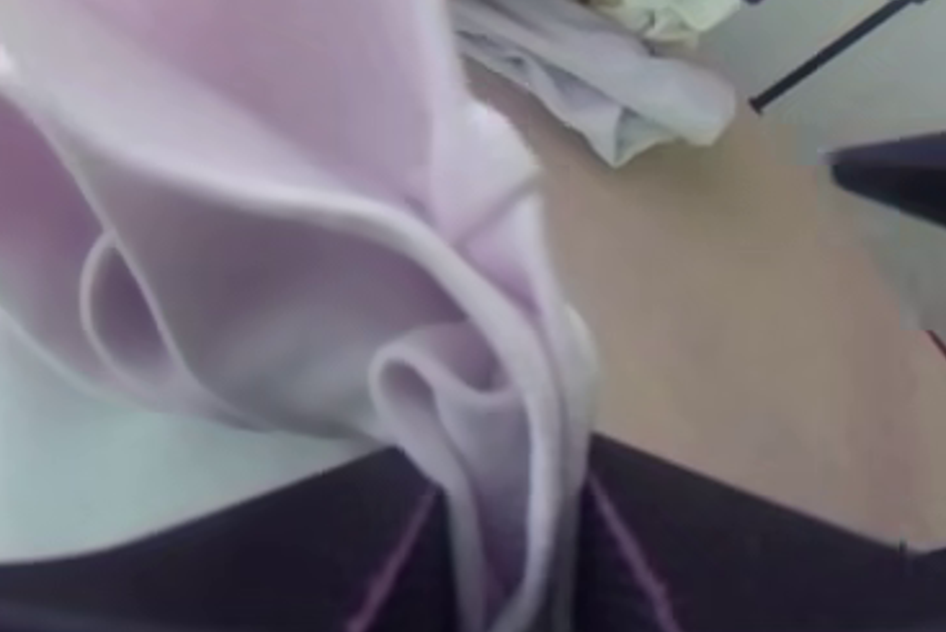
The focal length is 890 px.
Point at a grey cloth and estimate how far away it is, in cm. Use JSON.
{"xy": [632, 96], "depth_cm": 46.4}
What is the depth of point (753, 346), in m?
0.50
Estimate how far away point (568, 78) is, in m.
0.46
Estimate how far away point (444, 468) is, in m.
0.09
